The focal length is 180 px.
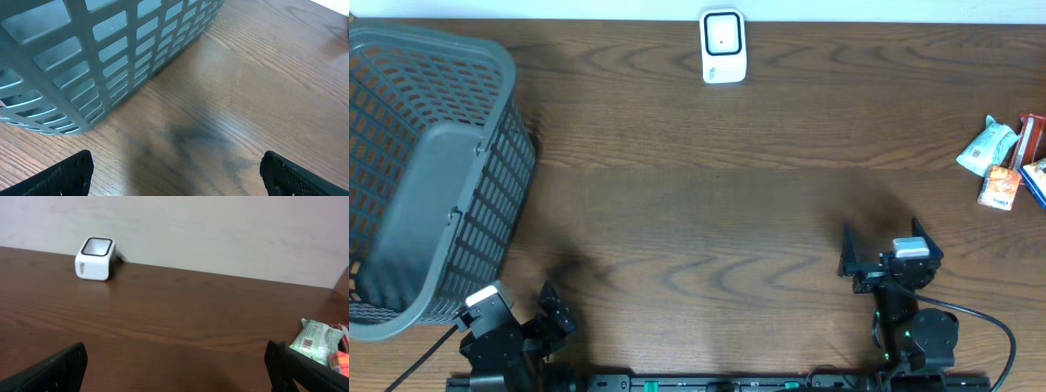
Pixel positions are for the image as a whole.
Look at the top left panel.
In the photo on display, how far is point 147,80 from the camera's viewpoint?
0.27 meters

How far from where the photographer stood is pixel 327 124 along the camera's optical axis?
31.1 centimetres

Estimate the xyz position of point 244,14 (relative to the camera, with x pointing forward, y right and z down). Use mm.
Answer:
(414, 161, -199)

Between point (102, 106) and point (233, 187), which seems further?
point (233, 187)

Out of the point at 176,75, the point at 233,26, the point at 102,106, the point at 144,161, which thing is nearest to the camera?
the point at 102,106

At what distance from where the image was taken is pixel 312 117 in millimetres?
312

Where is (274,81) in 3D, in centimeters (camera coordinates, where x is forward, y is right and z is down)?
(33.4, 18.8, -3.1)

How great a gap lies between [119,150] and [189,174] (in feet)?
0.32

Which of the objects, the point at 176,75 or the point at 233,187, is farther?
the point at 176,75

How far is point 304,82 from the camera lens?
0.35 meters

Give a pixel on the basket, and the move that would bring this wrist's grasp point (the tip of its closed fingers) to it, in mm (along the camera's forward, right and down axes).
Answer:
(110, 54), offset (46, -51, -69)

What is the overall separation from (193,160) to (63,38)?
0.21m

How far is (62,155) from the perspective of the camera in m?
0.22

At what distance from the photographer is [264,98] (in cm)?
31.3

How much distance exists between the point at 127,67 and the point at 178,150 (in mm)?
136

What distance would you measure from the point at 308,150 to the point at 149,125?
10.16 inches

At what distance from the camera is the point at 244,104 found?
0.980ft

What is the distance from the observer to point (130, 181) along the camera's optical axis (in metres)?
0.22
